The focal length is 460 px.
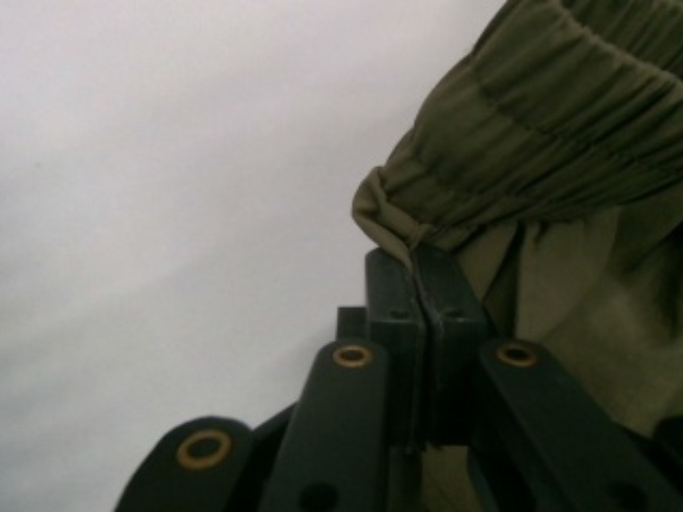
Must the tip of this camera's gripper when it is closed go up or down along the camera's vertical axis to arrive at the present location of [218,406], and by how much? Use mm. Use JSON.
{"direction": "down", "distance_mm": 40}

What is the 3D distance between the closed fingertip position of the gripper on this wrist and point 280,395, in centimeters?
6.1

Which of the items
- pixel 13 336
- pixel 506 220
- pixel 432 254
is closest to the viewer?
pixel 432 254

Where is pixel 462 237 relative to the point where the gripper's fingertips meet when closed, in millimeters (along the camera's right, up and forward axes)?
(19, 12, 11)

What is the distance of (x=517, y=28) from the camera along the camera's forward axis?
0.080 metres

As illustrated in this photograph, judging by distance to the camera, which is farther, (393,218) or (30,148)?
(30,148)

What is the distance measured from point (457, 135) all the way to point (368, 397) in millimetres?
58

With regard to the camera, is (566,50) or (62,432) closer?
(566,50)

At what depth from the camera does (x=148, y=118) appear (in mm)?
183

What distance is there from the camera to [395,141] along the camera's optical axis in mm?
185

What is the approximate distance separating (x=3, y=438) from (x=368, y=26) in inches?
8.05

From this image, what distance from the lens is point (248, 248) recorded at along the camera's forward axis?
16.6 cm

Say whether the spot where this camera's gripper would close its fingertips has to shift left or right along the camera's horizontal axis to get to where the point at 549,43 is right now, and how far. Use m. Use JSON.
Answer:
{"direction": "right", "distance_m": 0.023}

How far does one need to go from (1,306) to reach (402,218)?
0.135 m

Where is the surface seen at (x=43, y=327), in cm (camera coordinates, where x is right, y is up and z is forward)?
(-9.6, -2.3, 15.2)

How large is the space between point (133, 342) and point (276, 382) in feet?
0.158

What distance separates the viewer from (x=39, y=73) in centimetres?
18.8

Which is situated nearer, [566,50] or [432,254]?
[566,50]

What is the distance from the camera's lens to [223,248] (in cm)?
16.5

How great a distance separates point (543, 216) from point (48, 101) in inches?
7.35

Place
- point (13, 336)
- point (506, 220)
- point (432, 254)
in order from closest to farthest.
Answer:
1. point (432, 254)
2. point (506, 220)
3. point (13, 336)

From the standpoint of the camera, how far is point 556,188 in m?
0.111

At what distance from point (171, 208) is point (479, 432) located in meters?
0.135

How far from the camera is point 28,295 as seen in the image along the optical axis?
15.6 cm

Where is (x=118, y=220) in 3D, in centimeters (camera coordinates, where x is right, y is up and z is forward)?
(-7.9, 1.2, 16.7)

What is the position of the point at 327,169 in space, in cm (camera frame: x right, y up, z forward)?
(-0.5, 3.3, 17.9)

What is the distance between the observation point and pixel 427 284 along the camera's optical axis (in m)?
0.090
